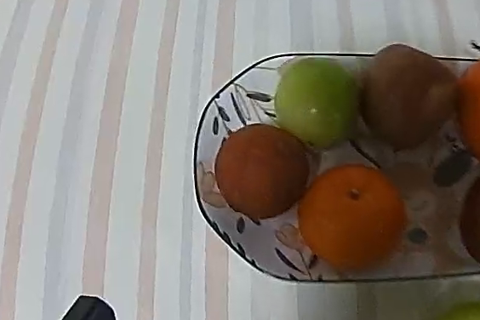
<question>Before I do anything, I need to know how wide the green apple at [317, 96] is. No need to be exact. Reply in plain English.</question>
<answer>Around 5 cm across.</answer>
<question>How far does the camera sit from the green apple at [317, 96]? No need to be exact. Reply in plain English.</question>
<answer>About 31 cm.</answer>
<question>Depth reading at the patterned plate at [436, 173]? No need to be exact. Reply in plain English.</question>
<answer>Somewhere near 35 cm.</answer>
